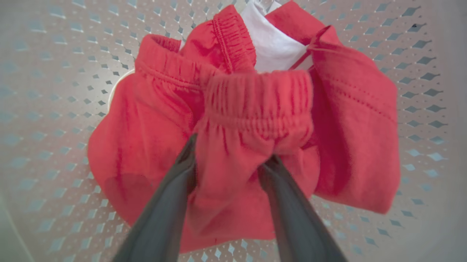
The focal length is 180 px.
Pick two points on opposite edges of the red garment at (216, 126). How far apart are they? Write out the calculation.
Physical size: about 19.9 cm
Edge pixels: (88, 147), (395, 99)
Apparent size = sqrt((395 - 88)^2 + (147 - 99)^2) = 311 px
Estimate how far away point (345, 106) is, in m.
0.09
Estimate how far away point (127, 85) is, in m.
0.14
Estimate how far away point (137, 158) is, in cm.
13.4
